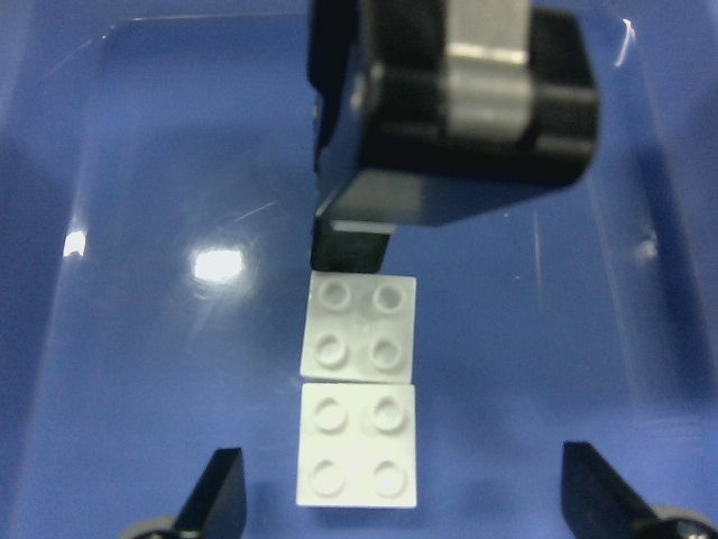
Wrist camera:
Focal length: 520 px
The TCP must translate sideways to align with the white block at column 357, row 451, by 1.3 cm left.
